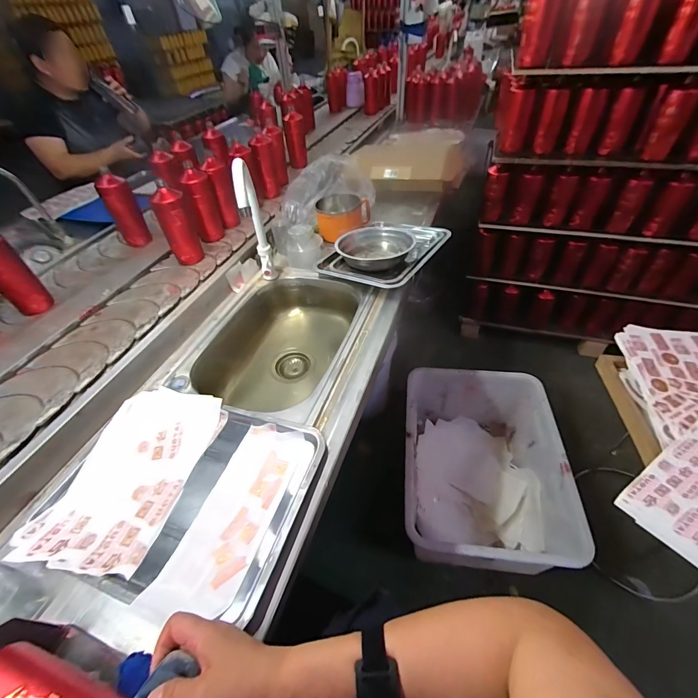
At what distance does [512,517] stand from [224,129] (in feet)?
8.96

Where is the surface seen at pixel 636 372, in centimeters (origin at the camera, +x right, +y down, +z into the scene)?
(73.1, 5.9, 88.0)

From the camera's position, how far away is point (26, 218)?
127.6cm

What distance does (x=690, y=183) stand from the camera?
3.509 ft

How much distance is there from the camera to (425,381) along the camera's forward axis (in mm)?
1218

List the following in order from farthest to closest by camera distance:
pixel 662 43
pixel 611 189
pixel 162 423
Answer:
1. pixel 611 189
2. pixel 662 43
3. pixel 162 423

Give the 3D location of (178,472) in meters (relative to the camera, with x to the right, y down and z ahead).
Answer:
(-0.268, 0.195, 0.546)

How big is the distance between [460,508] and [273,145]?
1407 millimetres

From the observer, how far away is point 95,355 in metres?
0.72

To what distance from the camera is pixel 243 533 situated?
0.47m

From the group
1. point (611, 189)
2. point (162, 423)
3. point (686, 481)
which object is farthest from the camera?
point (611, 189)

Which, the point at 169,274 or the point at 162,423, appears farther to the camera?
the point at 169,274

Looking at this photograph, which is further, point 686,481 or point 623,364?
point 623,364

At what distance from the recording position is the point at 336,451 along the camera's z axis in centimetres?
54.8

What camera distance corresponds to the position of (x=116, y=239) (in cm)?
106.4

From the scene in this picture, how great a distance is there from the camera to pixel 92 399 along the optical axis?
0.63m

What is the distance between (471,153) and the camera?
7.735 ft

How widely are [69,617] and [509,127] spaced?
60.63 inches

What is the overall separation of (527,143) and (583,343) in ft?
2.92

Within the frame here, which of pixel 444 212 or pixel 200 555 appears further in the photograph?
pixel 444 212

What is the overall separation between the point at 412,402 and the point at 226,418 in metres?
0.67

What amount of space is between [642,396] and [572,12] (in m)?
1.03

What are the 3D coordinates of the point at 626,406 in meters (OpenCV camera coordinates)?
(0.684, 0.143, 0.854)
